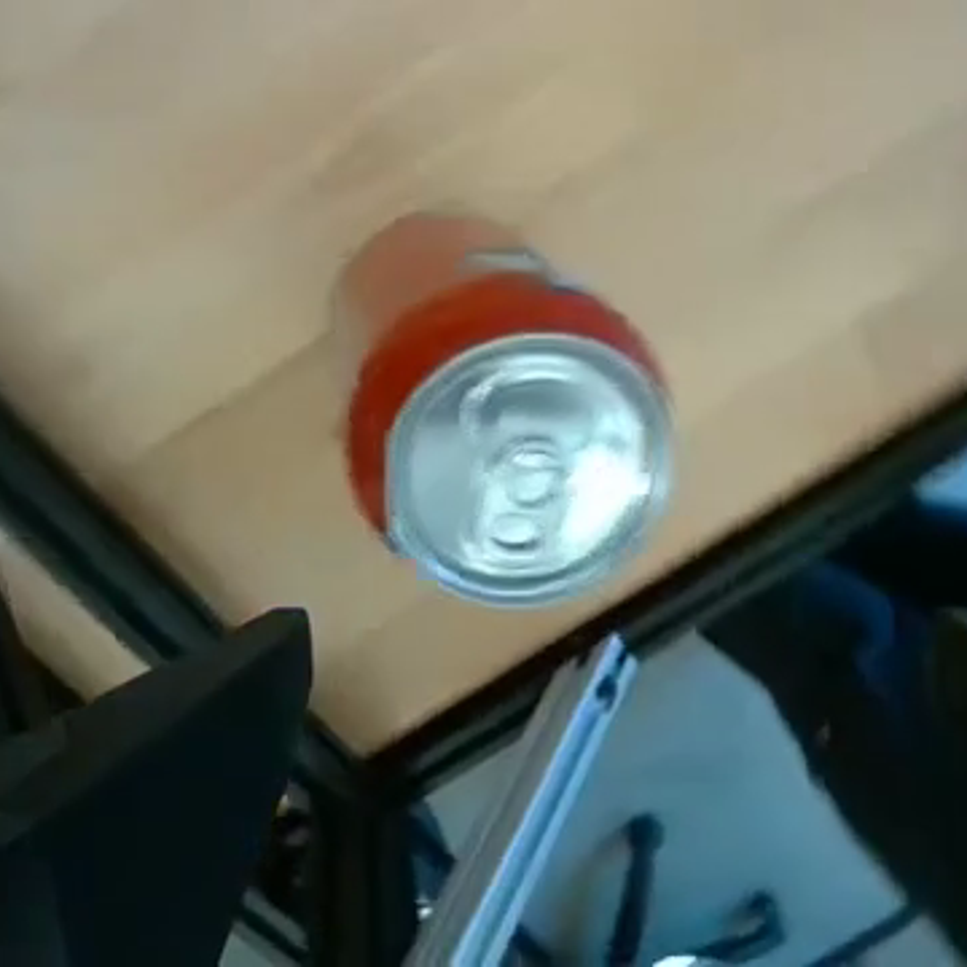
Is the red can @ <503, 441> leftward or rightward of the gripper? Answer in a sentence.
For alignment with the red can @ <503, 441>, the direction of travel is left.
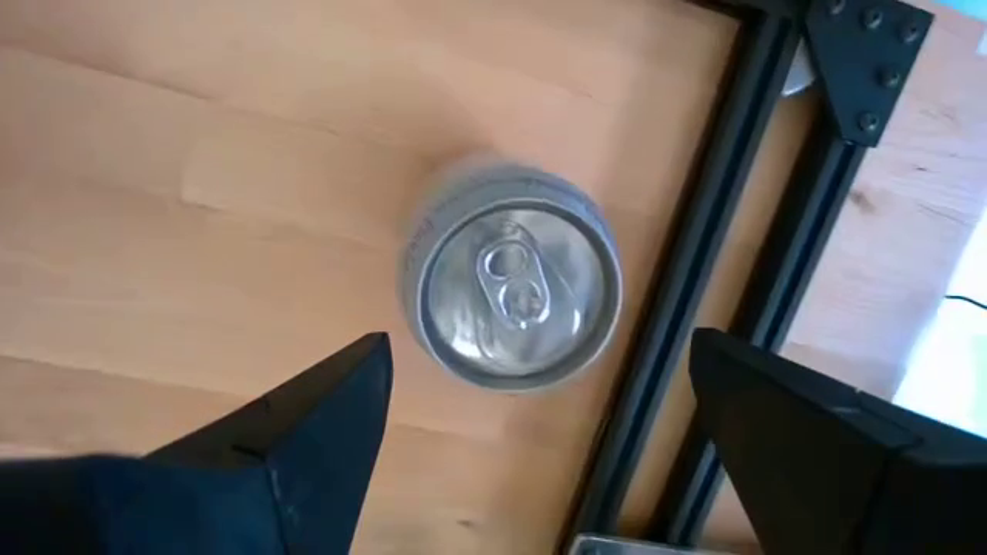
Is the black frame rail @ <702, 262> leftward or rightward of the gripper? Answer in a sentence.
For alignment with the black frame rail @ <702, 262>, the direction of travel is right.
